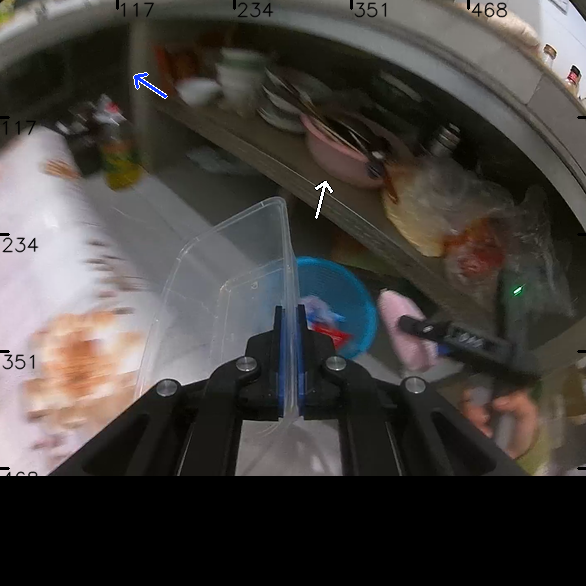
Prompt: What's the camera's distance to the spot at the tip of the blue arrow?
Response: Maybe 0.645 m.

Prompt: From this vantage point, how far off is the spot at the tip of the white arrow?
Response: 0.543 m, roughly.

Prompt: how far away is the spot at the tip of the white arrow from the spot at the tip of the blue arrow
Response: 0.800 m

